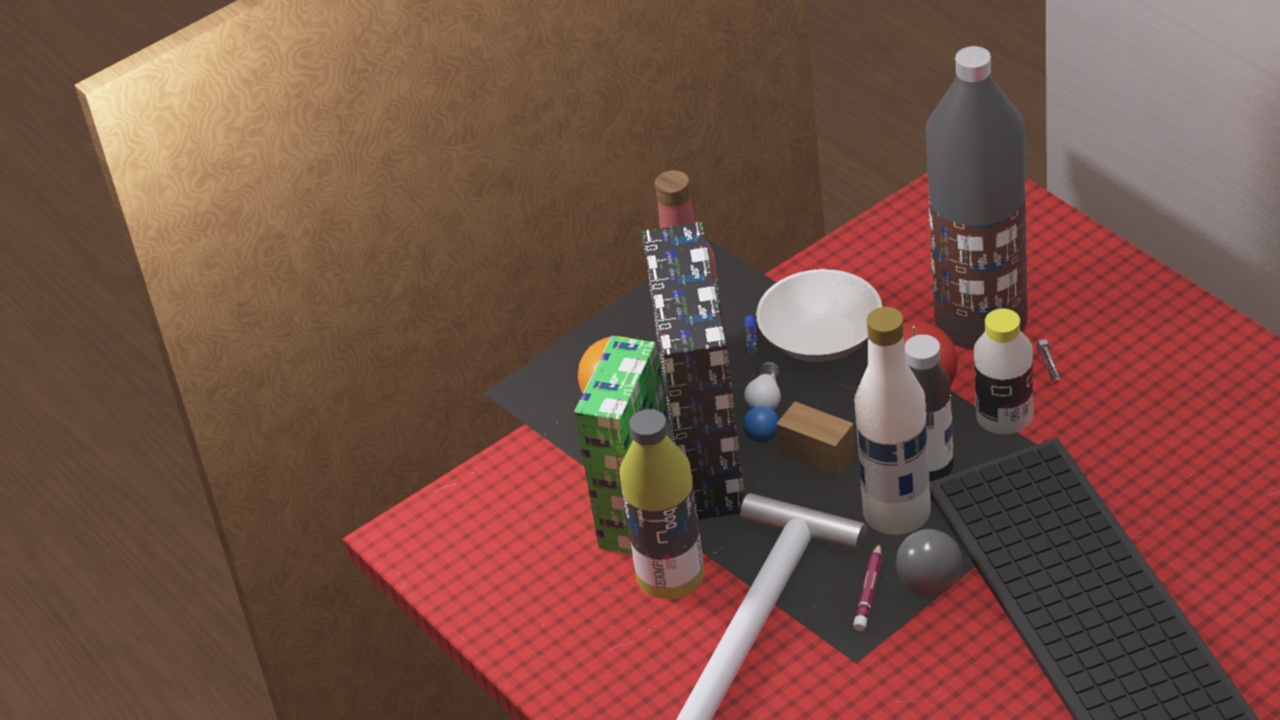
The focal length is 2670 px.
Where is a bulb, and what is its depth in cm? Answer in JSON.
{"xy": [764, 388], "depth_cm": 245.9}
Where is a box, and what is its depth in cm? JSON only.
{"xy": [610, 431], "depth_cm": 226.4}
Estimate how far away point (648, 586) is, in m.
2.326
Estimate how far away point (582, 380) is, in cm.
247.6
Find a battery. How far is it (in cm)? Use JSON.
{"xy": [751, 334], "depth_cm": 254.5}
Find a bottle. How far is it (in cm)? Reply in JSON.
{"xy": [976, 202], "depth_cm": 238.7}
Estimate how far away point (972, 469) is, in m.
2.381
